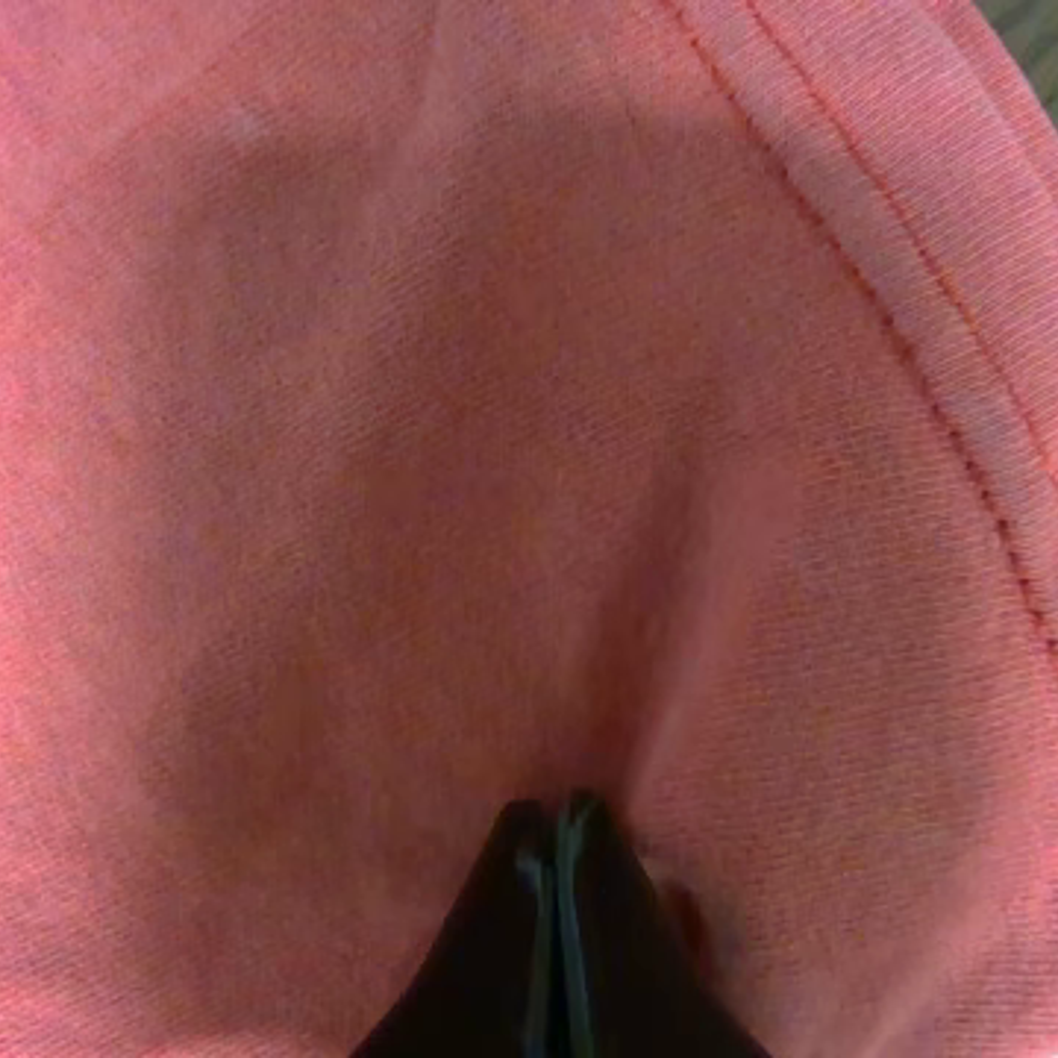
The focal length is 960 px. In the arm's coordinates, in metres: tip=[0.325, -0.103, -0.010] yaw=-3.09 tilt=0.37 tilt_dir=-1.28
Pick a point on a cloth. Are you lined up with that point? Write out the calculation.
Cloth: at (360, 415)
Going straight down, the gripper lands at: (548, 872)
Offset right in the picture ≈ -0.019 m
Offset up in the picture ≈ 0.045 m
Picture right, in the arm's axes = (cos(yaw), sin(yaw)) = (cos(-3.09), sin(-3.09)) = (-0.999, -0.052)
Picture up, in the arm's axes = (-sin(yaw), cos(yaw)) = (0.052, -0.999)
Move = offset right * picture right + offset up * picture up = -0.019 * (-0.999, -0.052) + 0.045 * (0.052, -0.999) = (0.021, -0.044) m
New position = tip + move = (0.325, -0.103) + (0.021, -0.044) = (0.346, -0.147) m
Distance to move = sqrt(0.021^2 + (-0.044)^2) = 0.049 m
Lined up (within 0.02 m)? 0.049 >= 0.02, so no
